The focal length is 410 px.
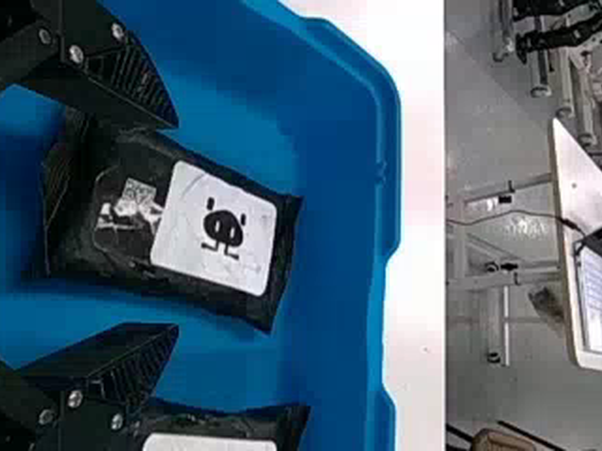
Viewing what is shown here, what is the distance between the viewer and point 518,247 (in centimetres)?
249.7

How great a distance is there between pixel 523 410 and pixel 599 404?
143.3 cm

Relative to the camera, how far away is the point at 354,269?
24.4 centimetres

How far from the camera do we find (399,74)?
0.42 m

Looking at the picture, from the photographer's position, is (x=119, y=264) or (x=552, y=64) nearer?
(x=119, y=264)

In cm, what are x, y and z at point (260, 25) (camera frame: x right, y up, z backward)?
(-2.1, 10.8, -21.9)

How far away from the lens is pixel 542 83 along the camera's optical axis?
3.01m

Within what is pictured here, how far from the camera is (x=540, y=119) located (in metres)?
3.08

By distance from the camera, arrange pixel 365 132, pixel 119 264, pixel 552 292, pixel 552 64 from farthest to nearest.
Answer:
pixel 552 64
pixel 552 292
pixel 365 132
pixel 119 264

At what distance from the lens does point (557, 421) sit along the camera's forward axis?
2.43 meters

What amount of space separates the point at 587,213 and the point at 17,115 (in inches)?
48.06

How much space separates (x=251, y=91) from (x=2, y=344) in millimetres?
189

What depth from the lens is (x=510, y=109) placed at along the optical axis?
2.70 meters

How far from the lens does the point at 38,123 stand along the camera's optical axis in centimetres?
19.2

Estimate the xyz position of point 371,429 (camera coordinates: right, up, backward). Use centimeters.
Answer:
(3.7, -10.8, -21.3)

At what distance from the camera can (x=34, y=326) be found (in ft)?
0.59

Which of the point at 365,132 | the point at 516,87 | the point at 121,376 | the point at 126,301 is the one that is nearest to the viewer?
the point at 121,376

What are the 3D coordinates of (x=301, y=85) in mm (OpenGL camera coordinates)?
(1, 90, -262)

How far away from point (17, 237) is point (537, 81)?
360.9 cm

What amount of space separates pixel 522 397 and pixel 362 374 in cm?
241.8

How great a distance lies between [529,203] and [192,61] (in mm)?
2970

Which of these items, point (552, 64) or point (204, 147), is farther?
point (552, 64)

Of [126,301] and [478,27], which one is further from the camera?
[478,27]
